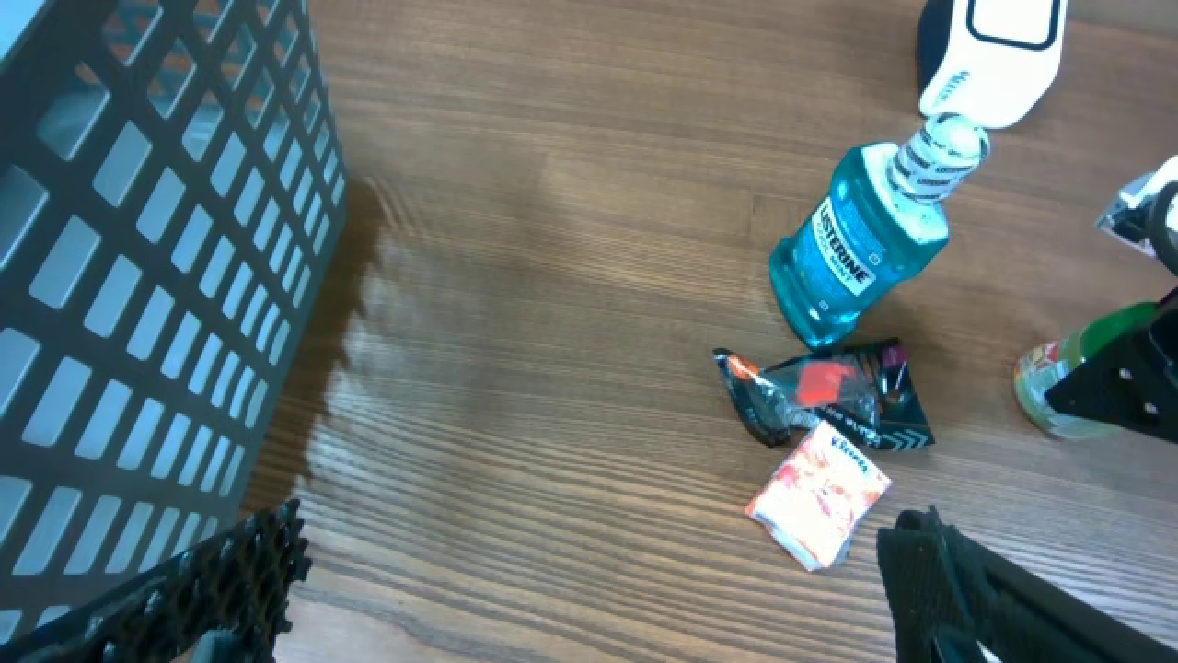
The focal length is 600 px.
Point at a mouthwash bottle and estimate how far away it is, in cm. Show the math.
Pixel: (873, 232)
Edges: (833, 180), (926, 264)
Size in pixels = √((926 - 833)² + (264 - 180)²) = 125 px
Real size ≈ 6.6 cm
Distance from the camera = focal length · real size / size in pixels = 600 · 6.6 / 125 = 31.7 cm
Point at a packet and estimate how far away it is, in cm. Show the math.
Pixel: (829, 485)
Edges: (780, 545), (862, 455)
Size in pixels = √((862 - 780)² + (545 - 455)²) = 122 px
Real size ≈ 7.3 cm
Distance from the camera = focal length · real size / size in pixels = 600 · 7.3 / 122 = 35.9 cm
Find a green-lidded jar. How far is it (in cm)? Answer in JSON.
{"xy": [1057, 358], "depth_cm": 37.7}
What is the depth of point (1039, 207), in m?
0.484
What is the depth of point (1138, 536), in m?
0.383
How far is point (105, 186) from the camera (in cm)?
18.1
